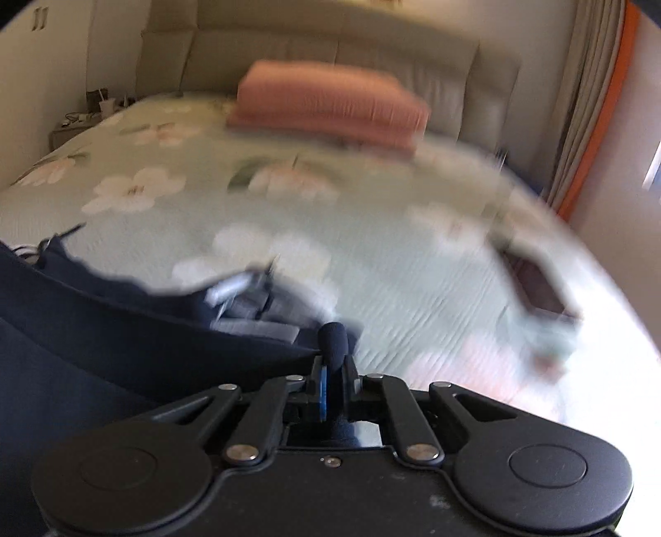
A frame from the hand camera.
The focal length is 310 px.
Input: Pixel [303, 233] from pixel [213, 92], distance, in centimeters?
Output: 118.6 cm
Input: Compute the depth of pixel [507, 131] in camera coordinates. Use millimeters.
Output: 1538 mm
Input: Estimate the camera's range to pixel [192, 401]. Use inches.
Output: 3.1 in
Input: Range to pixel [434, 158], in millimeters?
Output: 1112 mm
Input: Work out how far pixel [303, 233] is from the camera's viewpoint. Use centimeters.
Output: 49.9 cm
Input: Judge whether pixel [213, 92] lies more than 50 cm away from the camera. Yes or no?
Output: yes
